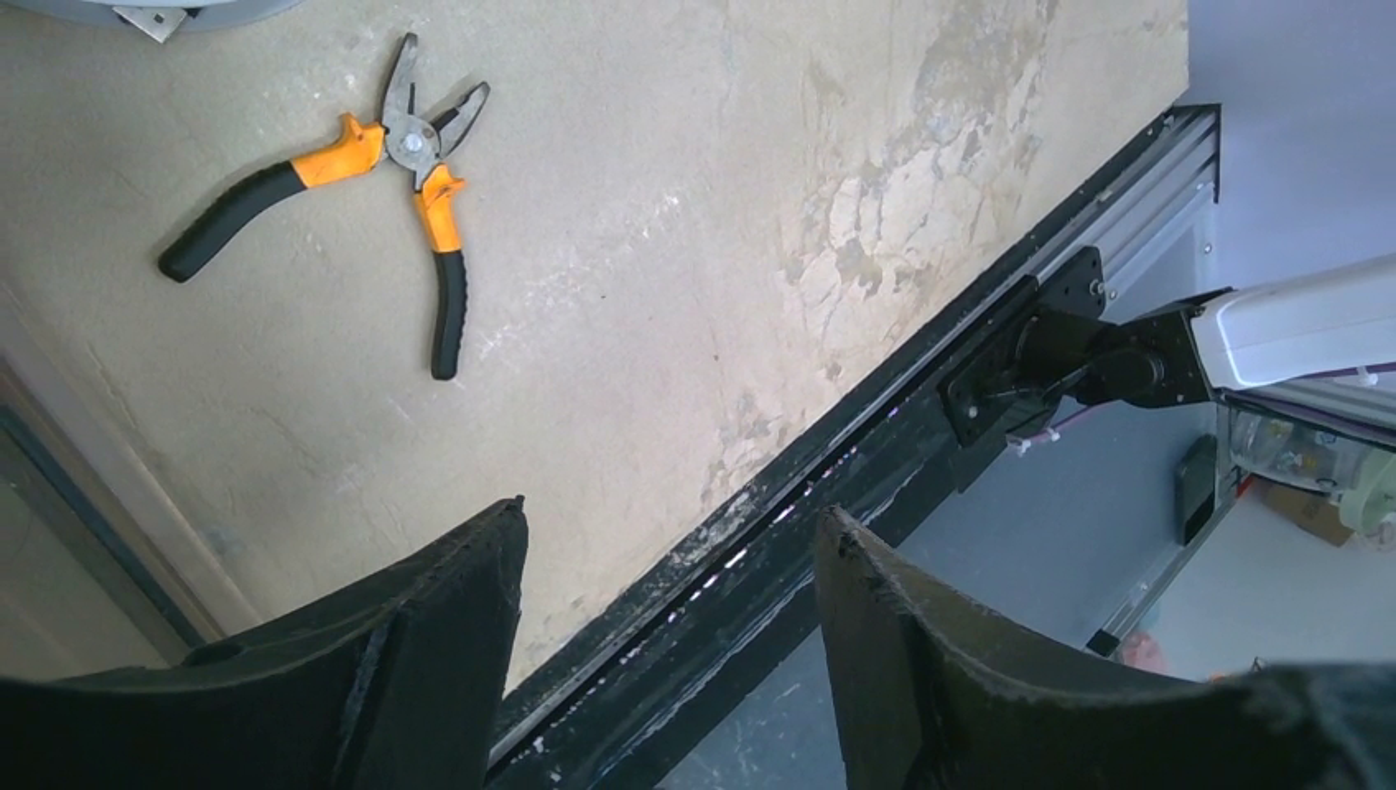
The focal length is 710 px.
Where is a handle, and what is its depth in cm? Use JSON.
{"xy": [448, 333], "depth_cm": 31.8}
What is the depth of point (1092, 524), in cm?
74.6
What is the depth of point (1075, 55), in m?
0.52
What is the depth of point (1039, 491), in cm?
66.5
